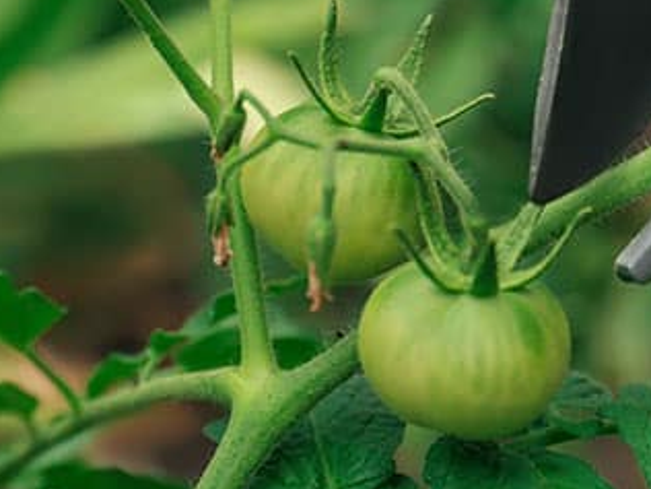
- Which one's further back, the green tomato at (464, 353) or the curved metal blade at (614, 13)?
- the curved metal blade
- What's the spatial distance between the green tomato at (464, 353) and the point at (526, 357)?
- 0.9 centimetres
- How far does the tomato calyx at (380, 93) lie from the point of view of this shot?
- 39.8 centimetres
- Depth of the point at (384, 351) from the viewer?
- 38.7 centimetres
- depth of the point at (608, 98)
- 43.9 centimetres
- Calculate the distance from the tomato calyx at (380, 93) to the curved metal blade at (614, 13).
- 5.6 centimetres
